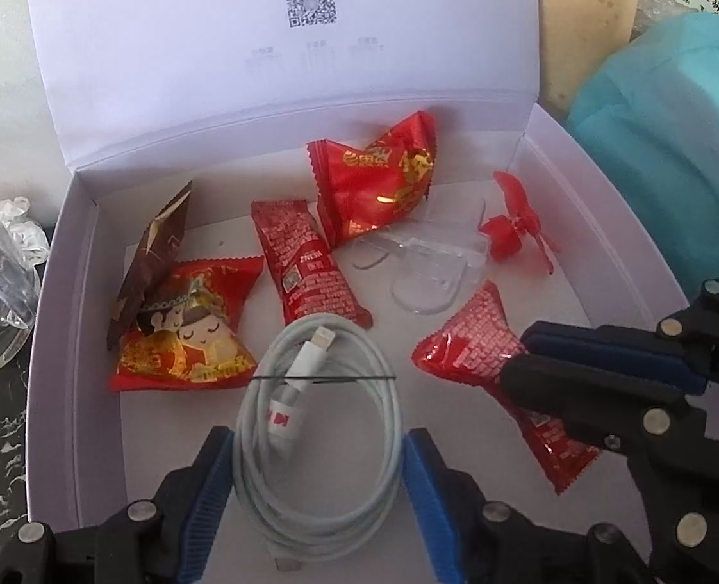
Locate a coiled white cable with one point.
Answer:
(317, 454)

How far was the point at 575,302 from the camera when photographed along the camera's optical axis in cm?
17.4

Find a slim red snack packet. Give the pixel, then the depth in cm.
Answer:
[475,346], 11.5 cm

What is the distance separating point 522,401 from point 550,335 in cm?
2.2

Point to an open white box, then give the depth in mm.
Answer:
(78, 365), 109 mm

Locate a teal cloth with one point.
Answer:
(718, 161)

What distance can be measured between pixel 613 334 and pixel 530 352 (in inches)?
1.05

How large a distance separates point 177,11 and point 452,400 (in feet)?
0.609

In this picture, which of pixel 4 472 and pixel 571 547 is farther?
pixel 4 472

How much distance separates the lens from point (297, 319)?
0.137 m

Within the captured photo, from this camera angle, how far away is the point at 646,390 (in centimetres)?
7.4

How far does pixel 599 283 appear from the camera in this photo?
15.9 centimetres

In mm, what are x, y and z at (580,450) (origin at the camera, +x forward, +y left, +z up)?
(105, -72, -48)

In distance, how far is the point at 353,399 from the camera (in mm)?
142

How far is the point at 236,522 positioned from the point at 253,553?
13 millimetres

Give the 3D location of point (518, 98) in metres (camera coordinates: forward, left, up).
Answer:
(0.170, -0.081, 0.098)

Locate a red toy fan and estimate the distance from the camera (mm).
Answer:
[516,225], 172 mm

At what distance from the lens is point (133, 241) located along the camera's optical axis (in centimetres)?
17.1

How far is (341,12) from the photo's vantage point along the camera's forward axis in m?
0.129

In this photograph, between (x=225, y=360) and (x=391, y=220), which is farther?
(x=391, y=220)

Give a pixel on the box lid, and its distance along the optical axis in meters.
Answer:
(283, 25), 0.127 meters

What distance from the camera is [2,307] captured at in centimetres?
12.3
